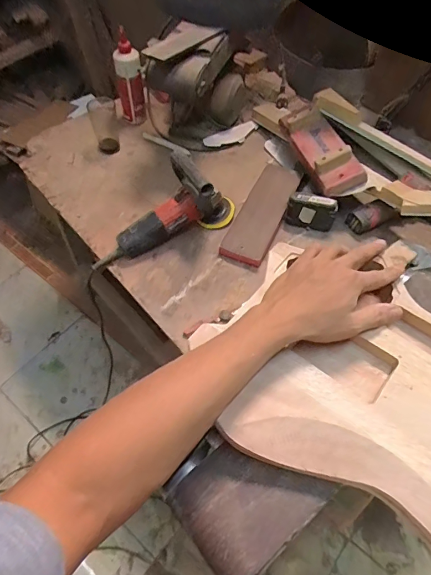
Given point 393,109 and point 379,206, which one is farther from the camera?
point 393,109

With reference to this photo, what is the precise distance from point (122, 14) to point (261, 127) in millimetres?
746

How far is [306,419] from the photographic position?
1.241 feet

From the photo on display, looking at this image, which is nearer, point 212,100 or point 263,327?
point 263,327

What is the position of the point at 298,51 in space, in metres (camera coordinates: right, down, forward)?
(0.228, -0.651, 1.104)

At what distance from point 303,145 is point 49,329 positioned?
1.181 m

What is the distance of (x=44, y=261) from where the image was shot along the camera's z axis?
177.2 centimetres

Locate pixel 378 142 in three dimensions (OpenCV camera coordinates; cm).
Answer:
(39.3, -35.0, 96.5)

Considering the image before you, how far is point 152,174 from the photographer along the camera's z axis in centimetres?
106.4

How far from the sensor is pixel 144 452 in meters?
0.310

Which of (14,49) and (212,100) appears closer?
(212,100)

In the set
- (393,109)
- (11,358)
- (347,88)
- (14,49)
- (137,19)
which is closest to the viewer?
(393,109)

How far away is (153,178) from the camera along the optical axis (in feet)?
3.477

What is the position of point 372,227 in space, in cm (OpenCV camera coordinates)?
(33.8, -12.9, 86.6)

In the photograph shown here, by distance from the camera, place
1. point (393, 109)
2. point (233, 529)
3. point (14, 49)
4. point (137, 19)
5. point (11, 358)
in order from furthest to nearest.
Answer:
point (14, 49) → point (11, 358) → point (137, 19) → point (393, 109) → point (233, 529)

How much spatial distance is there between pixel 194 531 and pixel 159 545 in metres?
0.963

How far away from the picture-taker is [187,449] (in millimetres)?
342

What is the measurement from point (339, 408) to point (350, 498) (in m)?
0.302

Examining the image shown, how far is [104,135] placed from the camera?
1056 millimetres

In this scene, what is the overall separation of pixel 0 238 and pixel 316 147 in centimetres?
153.7

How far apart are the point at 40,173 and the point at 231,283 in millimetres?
589

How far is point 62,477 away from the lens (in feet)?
0.916

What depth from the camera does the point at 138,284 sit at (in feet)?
2.693
